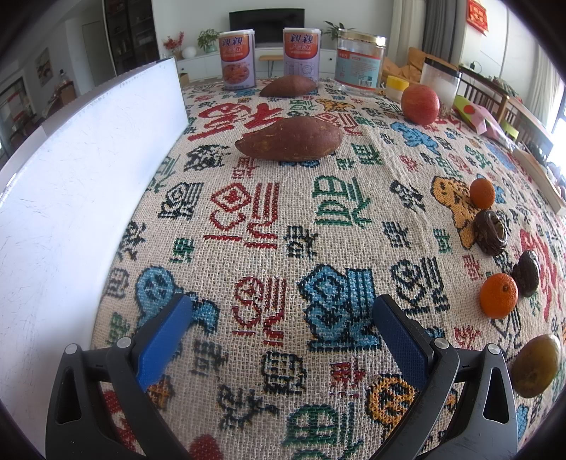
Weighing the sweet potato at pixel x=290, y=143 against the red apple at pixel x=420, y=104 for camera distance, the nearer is the sweet potato.
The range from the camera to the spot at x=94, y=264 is 0.106 m.
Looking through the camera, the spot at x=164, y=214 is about 0.152 m away.
